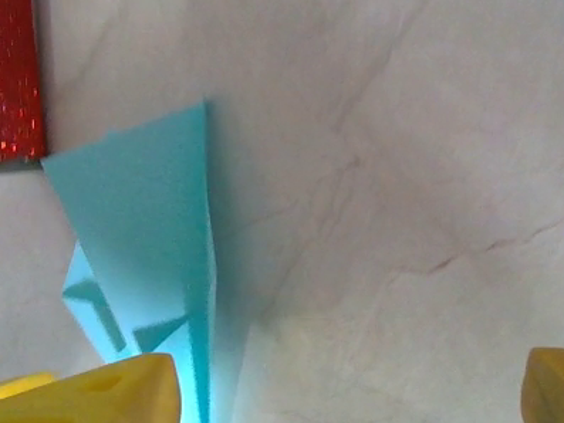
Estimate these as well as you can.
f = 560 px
<question>From where this photo was taken, how far away is the spot at pixel (469, 312), in cm? Use a full sentence.</question>
<answer>Measured from the camera, the spot at pixel (469, 312) is 19.8 cm away.</answer>
<question>how far away is the spot at pixel (493, 420) from the camera in this shot
Measure in cm. Use a full sentence.</question>
<answer>In camera coordinates, the spot at pixel (493, 420) has a depth of 19.4 cm.</answer>
<question>Next, the distance between the spot at pixel (58, 392) and the spot at pixel (124, 148). Measure in cm. Use a full sentence.</question>
<answer>The spot at pixel (124, 148) lies at a distance from the spot at pixel (58, 392) of about 19.0 cm.</answer>
<question>Of the two, the spot at pixel (2, 138) and the spot at pixel (480, 249), which one is farther back? Use a full sentence.</question>
<answer>Between the spot at pixel (2, 138) and the spot at pixel (480, 249), the object deeper in the scene is the spot at pixel (2, 138).</answer>
<question>Could you estimate how far the spot at pixel (124, 148) is from the camera, in cm? Use a full sentence.</question>
<answer>Looking through the camera, the spot at pixel (124, 148) is about 26.0 cm away.</answer>
<question>Is the spot at pixel (58, 392) or the spot at pixel (482, 254) the nearer one? Use a full sentence.</question>
<answer>Weighing the spot at pixel (58, 392) against the spot at pixel (482, 254) for camera distance, the nearer is the spot at pixel (58, 392).</answer>
<question>Compute the norm of the vector from the spot at pixel (493, 420) to the spot at pixel (480, 249). Measure in cm. Use a full sentence.</question>
<answer>Measured point to point, the spot at pixel (493, 420) and the spot at pixel (480, 249) are 6.0 cm apart.</answer>
